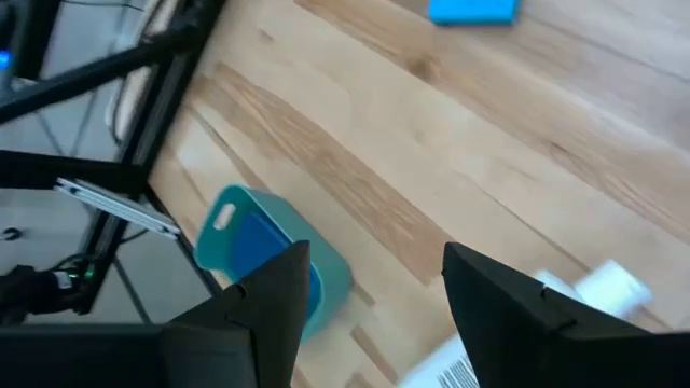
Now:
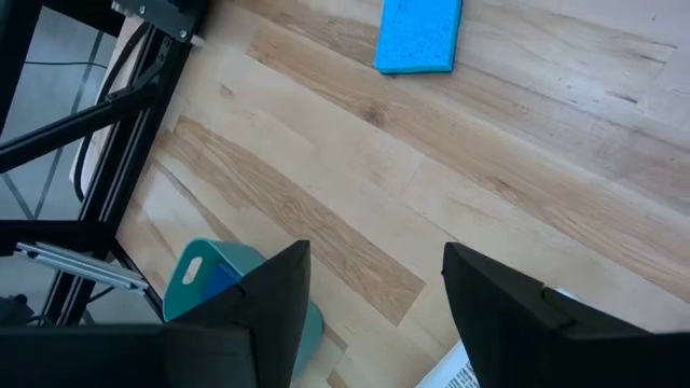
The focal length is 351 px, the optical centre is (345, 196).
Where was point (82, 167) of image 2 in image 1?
[118, 111]
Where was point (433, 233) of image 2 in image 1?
[476, 196]
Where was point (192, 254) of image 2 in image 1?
[225, 201]
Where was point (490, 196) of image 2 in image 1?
[541, 160]
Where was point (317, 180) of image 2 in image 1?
[355, 134]
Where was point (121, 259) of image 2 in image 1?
[153, 203]
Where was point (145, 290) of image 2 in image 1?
[176, 235]
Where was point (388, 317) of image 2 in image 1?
[418, 277]
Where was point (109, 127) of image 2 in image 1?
[146, 71]
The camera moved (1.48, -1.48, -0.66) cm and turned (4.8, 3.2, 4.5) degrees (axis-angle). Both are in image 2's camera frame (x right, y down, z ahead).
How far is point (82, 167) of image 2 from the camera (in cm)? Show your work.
In image 1: (118, 111)
Lens distortion: small
Corrected for the turn = (118, 111) rotated by (-4.8, -3.2, -4.5) degrees = (88, 158)
Shift in y = 158 − 167 = -9 px, too small to triangulate
Depth ≈ 55.5 cm
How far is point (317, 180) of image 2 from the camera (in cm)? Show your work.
In image 1: (355, 134)
Lens distortion: small
Corrected for the turn = (355, 134) rotated by (-4.8, -3.2, -4.5) degrees = (332, 164)
Shift in y = 164 − 180 = -16 px
Pixels from centre = 164 − 196 = -32 px
Depth = (focal length × move down − pixels from centre × move ahead) / shift = (351 × (-1.48) − (-32) × (-0.66)) / (-16) = (-519.48 − 21.12) / (-16) = -540.6 / (-16) = 33.8 cm
